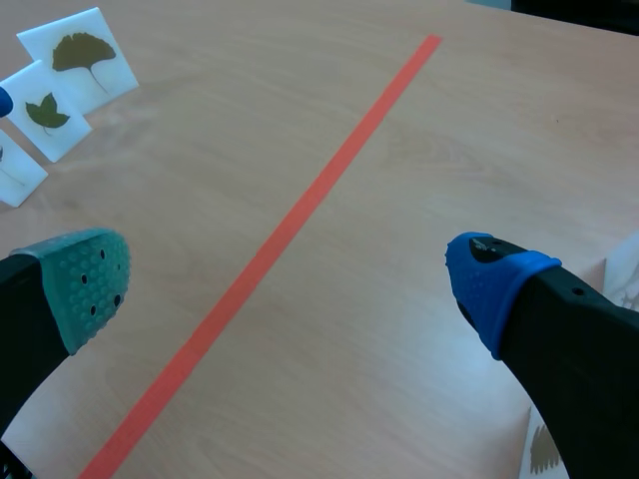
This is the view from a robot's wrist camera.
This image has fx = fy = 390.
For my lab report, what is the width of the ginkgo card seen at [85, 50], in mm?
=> about 79 mm
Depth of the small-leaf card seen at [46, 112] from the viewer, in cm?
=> about 42.9 cm
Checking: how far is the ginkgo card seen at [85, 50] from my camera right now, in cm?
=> about 44.7 cm
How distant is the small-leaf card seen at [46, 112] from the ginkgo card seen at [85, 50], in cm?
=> about 8.6 cm
